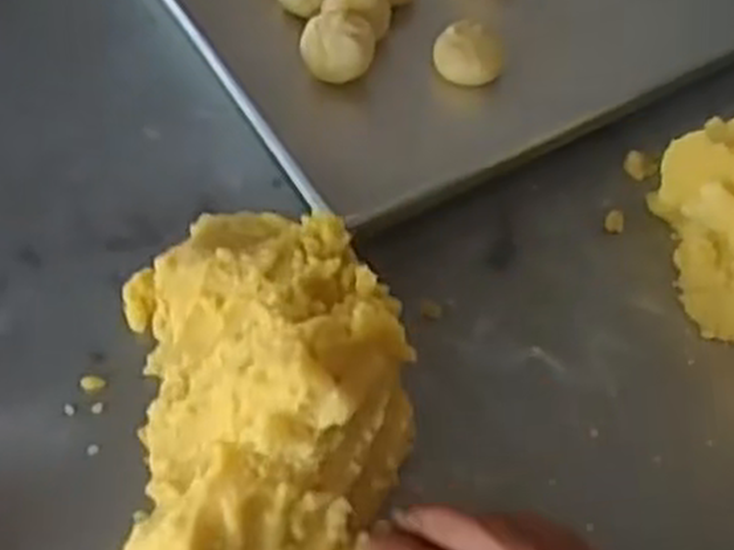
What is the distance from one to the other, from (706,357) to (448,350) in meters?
0.128

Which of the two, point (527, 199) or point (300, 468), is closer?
point (300, 468)

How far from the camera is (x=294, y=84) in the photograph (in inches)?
23.48

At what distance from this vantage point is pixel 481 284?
519 mm

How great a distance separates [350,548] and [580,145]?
0.259 metres

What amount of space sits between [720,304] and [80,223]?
331 mm

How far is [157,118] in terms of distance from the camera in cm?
56.8

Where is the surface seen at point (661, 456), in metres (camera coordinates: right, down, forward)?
(0.136, 0.084, 0.462)

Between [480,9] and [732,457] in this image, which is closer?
[732,457]

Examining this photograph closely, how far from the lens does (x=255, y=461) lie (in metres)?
0.415

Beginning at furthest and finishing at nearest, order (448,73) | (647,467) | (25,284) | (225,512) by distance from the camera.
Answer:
1. (448,73)
2. (25,284)
3. (647,467)
4. (225,512)

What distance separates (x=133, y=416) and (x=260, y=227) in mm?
108

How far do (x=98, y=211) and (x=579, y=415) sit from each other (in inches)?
10.62

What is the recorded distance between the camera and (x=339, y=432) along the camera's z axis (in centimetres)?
42.0

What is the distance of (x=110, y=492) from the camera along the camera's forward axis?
455mm

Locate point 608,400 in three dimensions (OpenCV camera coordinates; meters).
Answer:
(0.115, 0.060, 0.478)

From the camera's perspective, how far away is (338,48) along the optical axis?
568 mm

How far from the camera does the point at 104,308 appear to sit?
1.696 feet

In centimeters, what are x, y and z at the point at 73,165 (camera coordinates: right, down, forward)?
(-15.5, -5.8, 55.9)

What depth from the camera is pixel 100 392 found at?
0.488 metres

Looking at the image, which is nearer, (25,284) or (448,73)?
(25,284)

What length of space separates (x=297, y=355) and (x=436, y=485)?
0.100 metres

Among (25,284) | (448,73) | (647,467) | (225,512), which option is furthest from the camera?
(448,73)
